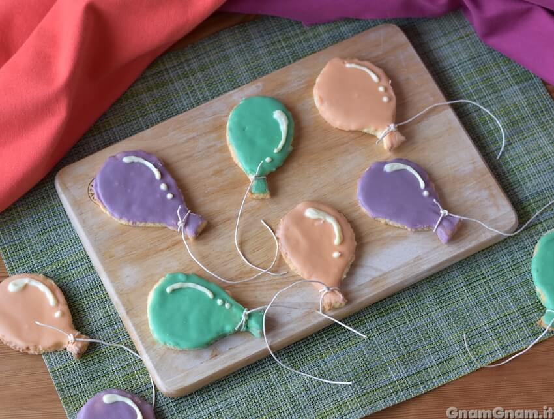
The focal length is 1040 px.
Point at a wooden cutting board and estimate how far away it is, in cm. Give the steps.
Location: (291, 185)
Opposite edges: (102, 279), (493, 139)
Apparent span = √((493 - 102)² + (279 - 139)²) = 415 px
True span ≈ 32.7 cm
Depth = focal length · true span / apparent span = 1040 · 32.7 / 415 = 81.9 cm
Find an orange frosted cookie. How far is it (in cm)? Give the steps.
Location: (318, 247)
Opposite edges: (301, 202), (341, 305)
Apparent span = √((341 - 301)² + (305 - 202)²) = 110 px
True span ≈ 8.5 cm
Depth = focal length · true span / apparent span = 1040 · 8.5 / 110 = 80.4 cm
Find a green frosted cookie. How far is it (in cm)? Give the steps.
Location: (195, 312)
Opposite edges: (148, 305), (261, 324)
Apparent span = √((261 - 148)² + (324 - 305)²) = 115 px
True span ≈ 8.6 cm
Depth = focal length · true span / apparent span = 1040 · 8.6 / 115 = 77.8 cm
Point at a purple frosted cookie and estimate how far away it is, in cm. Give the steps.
Location: (142, 192)
Opposite edges: (100, 169), (202, 228)
Apparent span = √((202 - 100)² + (228 - 169)²) = 118 px
True span ≈ 9.1 cm
Depth = focal length · true span / apparent span = 1040 · 9.1 / 118 = 80.2 cm
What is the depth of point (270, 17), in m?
0.890
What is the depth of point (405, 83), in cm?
85.5
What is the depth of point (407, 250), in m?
0.809
